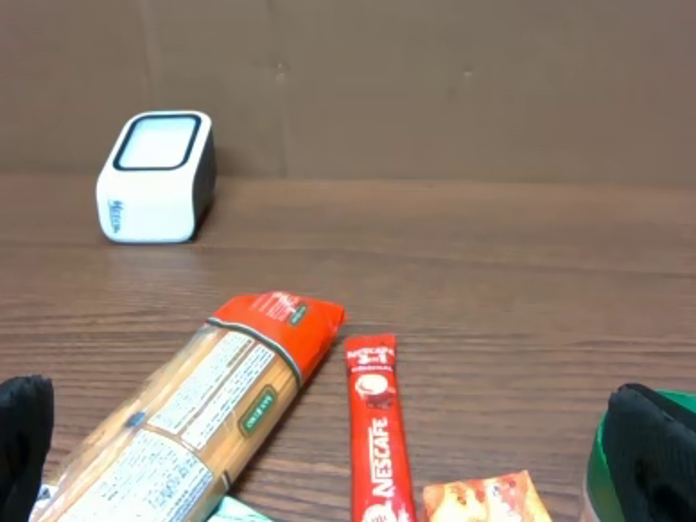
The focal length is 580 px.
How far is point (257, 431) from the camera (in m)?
0.303
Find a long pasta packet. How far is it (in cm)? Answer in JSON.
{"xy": [151, 469], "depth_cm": 26.2}
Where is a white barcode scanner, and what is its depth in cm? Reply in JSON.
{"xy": [160, 171], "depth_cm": 52.0}
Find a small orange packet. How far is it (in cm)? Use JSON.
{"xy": [487, 494], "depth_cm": 25.4}
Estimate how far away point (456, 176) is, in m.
0.620
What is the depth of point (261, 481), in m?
0.296
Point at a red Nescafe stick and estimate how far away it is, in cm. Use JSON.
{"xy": [379, 461], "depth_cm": 29.2}
